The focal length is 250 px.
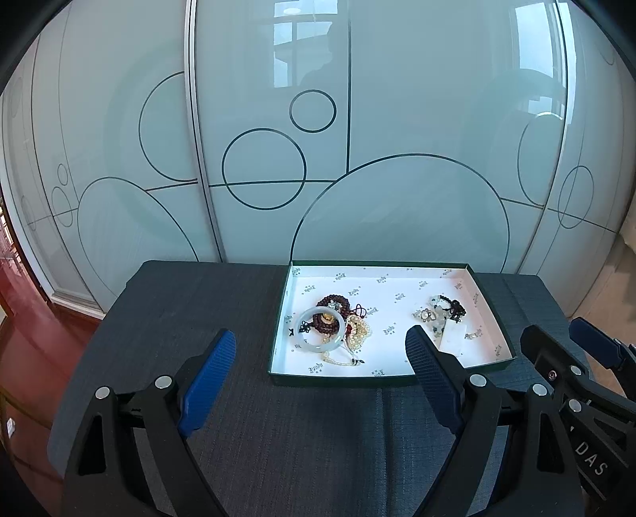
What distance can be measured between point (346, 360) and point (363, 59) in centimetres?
43.1

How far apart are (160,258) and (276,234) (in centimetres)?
32.4

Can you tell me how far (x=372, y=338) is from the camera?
0.324m

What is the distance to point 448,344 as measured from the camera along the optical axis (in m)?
0.299

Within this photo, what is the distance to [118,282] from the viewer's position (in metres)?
0.593

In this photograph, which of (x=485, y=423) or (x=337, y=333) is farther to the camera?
(x=337, y=333)

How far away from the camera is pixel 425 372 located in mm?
88

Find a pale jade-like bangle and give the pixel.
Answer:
(303, 320)

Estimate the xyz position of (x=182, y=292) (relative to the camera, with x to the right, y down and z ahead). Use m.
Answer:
(-0.251, 0.050, 0.393)

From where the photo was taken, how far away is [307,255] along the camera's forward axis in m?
0.488

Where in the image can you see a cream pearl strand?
[359,330]

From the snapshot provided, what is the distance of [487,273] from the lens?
43.0 cm

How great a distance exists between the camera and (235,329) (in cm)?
33.5

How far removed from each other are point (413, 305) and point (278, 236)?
27.7 centimetres

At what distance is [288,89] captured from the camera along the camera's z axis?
298 mm

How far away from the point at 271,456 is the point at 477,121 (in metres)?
0.556

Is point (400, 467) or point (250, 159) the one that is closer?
point (400, 467)

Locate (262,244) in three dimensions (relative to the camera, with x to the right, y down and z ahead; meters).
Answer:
(-0.116, -0.042, 0.478)

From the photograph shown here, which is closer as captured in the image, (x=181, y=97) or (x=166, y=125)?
(x=181, y=97)
